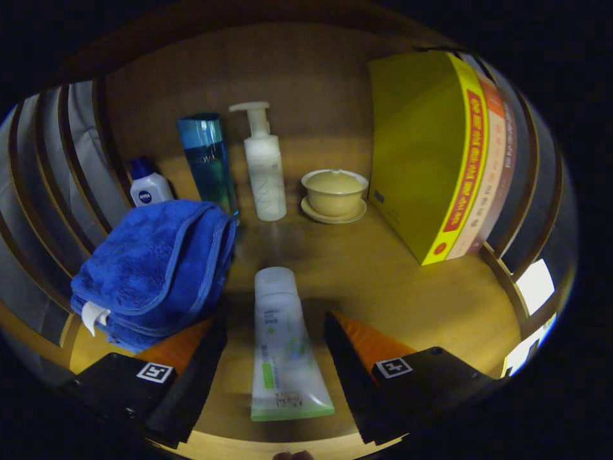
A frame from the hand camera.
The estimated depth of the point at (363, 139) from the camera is 0.28m.
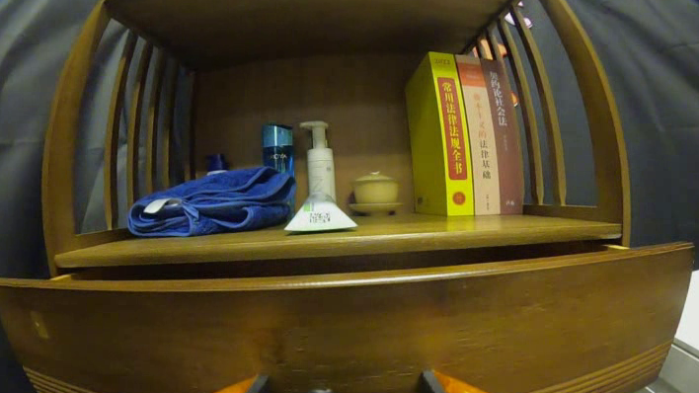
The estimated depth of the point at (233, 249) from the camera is 0.21m.
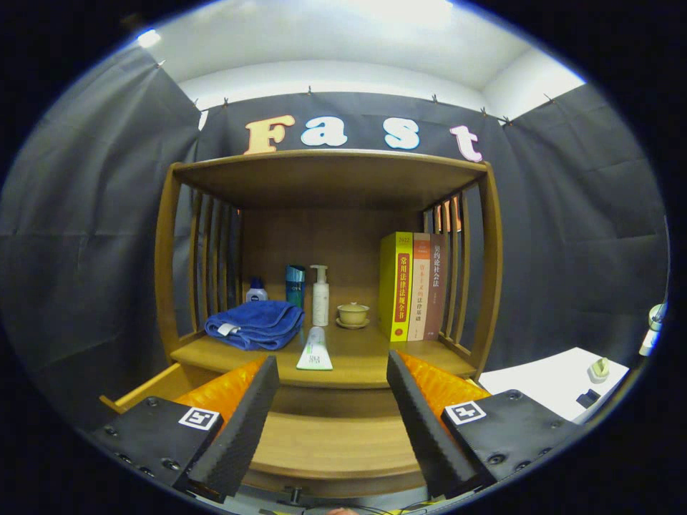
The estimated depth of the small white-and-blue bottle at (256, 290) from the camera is 0.60m.
